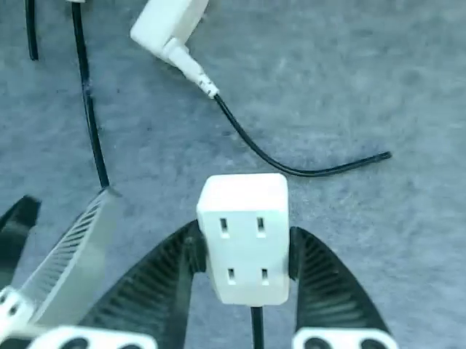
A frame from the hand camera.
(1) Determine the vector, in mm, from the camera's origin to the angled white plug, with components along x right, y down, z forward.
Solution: (-44, -89, 195)
